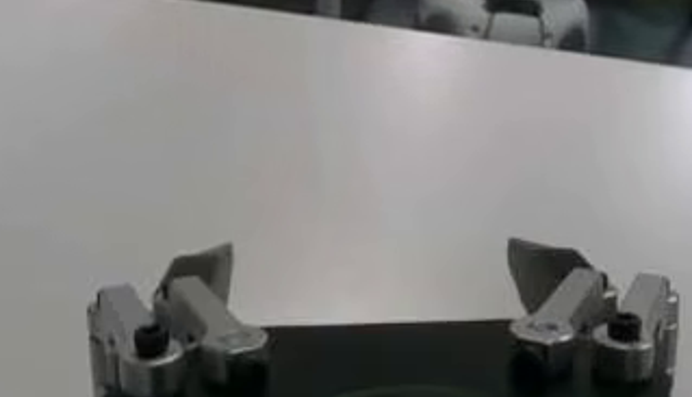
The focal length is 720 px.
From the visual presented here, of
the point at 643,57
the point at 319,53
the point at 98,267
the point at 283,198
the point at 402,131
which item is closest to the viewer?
the point at 98,267

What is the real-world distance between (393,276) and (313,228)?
0.054 meters

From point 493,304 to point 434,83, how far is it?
0.748ft

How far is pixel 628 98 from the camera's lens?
0.524 metres

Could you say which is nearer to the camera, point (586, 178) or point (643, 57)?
point (586, 178)

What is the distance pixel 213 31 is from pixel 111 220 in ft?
0.810

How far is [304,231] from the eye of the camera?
14.94 inches

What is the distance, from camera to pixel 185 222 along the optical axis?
38.0 centimetres

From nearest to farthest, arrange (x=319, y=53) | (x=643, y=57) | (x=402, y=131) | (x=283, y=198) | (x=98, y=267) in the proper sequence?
(x=98, y=267) < (x=283, y=198) < (x=402, y=131) < (x=319, y=53) < (x=643, y=57)

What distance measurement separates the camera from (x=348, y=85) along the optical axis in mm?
514

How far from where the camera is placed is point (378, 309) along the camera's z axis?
33.6 centimetres

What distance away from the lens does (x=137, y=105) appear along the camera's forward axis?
0.477 metres

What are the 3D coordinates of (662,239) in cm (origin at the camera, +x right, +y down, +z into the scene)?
(17.4, 2.3, 38.7)

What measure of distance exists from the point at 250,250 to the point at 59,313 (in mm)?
90

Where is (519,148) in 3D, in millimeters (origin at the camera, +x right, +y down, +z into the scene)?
(112, -33, 459)

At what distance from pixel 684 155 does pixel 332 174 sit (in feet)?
0.773

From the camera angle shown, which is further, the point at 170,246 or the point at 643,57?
the point at 643,57

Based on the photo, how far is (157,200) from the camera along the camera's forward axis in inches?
15.54

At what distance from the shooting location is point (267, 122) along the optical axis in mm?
468

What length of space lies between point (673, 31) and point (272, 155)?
287.4 centimetres

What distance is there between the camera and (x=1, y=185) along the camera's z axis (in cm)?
39.9

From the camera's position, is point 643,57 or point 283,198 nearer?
point 283,198

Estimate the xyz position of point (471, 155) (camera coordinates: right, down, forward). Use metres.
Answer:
(0.079, -0.028, 0.448)
